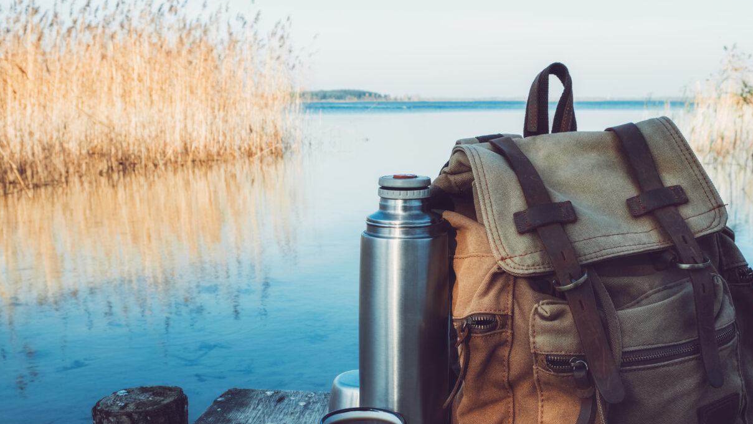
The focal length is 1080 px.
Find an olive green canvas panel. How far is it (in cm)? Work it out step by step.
Pixel: (585, 190)
Opposite edges: (440, 187), (715, 190)
Size in pixels = √((715 - 440)² + (190 - 187)²) = 275 px
Actual size ≈ 28.3 cm
Depth = focal length · actual size / size in pixels = 1080 · 28.3 / 275 = 111.1 cm
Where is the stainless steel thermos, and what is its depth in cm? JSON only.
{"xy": [405, 312], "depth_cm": 109.3}
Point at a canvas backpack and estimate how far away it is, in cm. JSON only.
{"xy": [599, 311], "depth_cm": 105.1}
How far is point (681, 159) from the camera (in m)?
1.14
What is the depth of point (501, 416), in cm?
108.6
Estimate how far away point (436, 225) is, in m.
1.10
